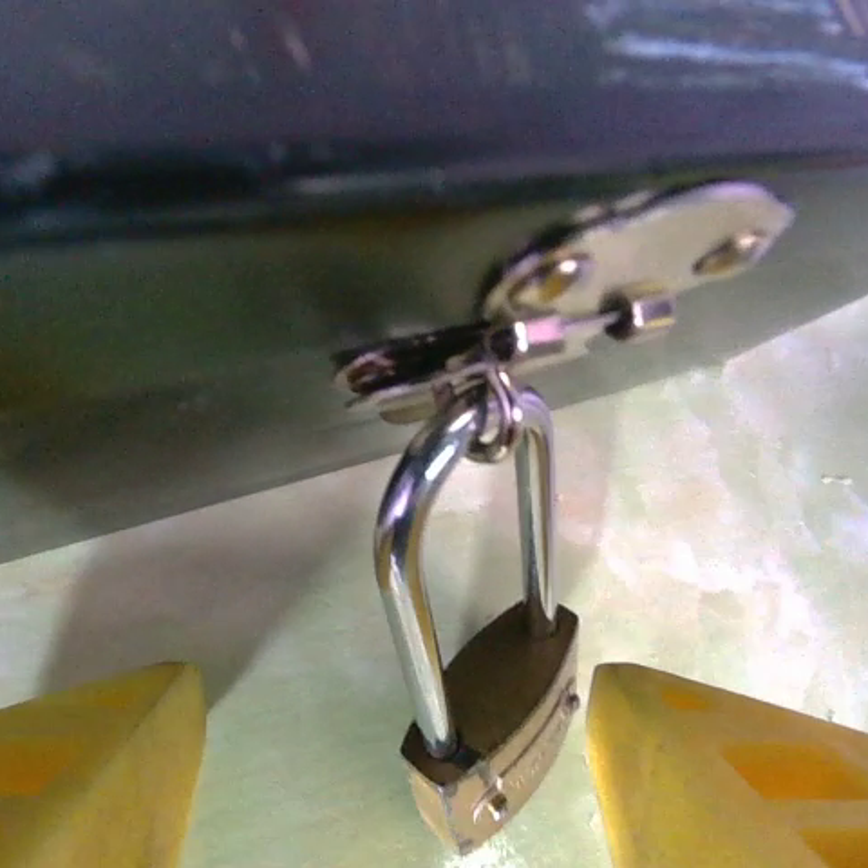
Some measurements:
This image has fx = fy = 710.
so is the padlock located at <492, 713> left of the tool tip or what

no

